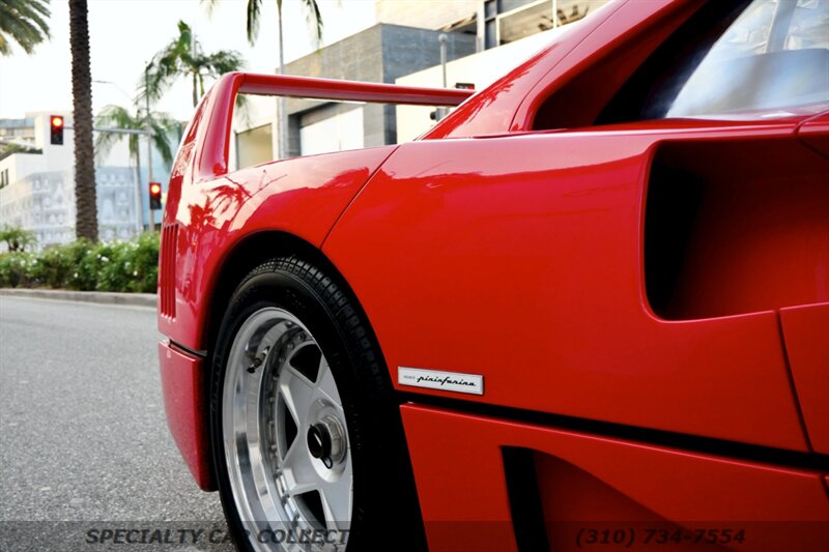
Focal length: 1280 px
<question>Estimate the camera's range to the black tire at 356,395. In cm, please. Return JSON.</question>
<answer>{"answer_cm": 228.2}</answer>
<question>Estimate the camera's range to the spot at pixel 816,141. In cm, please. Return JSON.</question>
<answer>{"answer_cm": 181.1}</answer>
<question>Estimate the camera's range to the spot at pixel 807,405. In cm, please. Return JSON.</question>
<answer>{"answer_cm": 175.6}</answer>
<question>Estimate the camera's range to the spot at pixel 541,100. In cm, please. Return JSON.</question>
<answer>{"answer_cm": 221.2}</answer>
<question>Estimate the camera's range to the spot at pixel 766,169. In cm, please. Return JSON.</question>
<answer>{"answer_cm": 189.6}</answer>
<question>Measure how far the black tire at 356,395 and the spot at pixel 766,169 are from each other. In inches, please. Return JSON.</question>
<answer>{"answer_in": 32.3}</answer>
